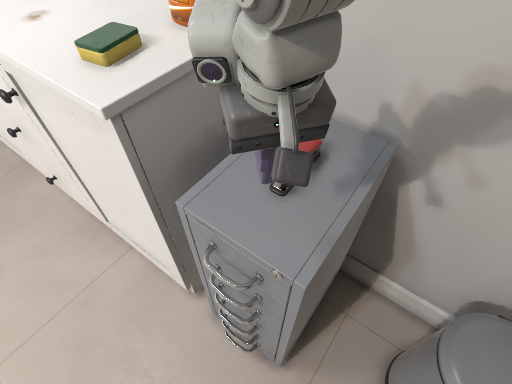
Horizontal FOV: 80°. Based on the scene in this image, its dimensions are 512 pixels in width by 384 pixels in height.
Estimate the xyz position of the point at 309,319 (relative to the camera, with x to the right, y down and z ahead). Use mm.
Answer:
(181, 431, 1023)

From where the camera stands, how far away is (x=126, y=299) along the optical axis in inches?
41.99

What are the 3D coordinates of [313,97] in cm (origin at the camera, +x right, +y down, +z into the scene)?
(4.7, -7.8, 25.0)

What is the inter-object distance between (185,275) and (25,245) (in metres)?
0.744

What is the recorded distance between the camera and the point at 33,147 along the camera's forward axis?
1.061 meters

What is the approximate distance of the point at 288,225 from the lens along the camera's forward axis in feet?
1.729

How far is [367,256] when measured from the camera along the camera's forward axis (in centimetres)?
101.2

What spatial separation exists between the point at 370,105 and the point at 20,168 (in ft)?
5.311

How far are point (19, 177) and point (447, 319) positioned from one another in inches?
72.82

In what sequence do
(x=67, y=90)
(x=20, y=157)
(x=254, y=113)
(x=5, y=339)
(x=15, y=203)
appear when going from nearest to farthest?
(x=254, y=113)
(x=67, y=90)
(x=5, y=339)
(x=15, y=203)
(x=20, y=157)

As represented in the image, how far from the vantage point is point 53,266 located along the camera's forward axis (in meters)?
1.147

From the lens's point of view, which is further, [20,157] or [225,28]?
[20,157]

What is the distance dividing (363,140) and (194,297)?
2.554 ft

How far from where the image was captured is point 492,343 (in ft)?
2.039

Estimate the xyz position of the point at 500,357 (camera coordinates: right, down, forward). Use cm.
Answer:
(48.7, 33.0, 60.3)

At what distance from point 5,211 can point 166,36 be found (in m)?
1.221

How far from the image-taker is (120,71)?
1.672ft

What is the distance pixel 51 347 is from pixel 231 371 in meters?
0.583

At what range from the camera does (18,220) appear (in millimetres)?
1280

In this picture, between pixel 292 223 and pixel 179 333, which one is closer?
pixel 292 223

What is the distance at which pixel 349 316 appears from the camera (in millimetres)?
1030

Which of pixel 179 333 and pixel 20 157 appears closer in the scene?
pixel 179 333

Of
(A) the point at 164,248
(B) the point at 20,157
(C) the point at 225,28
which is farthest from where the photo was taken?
(B) the point at 20,157
